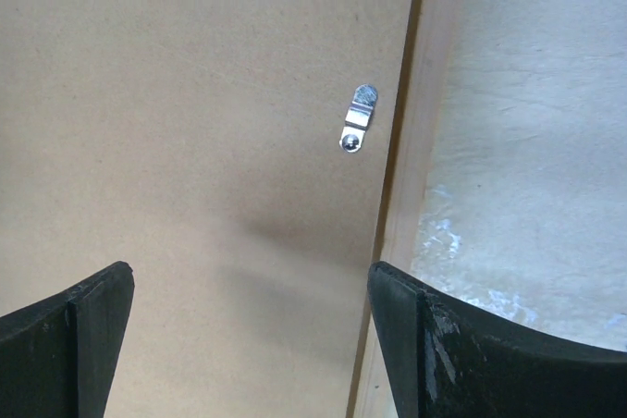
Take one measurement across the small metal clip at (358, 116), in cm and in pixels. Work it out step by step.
Real size ≈ 3.4 cm
Opposite edges: (346, 152), (369, 85)
Size in the image = sqrt((369 - 346)^2 + (152 - 85)^2) = 71 px
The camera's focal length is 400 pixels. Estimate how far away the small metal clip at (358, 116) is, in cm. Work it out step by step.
Depth = focal length * real size / size in the image = 400 * 3.4 / 71 = 19.2 cm
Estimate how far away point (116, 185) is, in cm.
25.2
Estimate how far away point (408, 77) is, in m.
0.194
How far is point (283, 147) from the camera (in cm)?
22.0
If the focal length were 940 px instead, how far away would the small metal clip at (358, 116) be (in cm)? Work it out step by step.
Depth = focal length * real size / size in the image = 940 * 3.4 / 71 = 45.0 cm
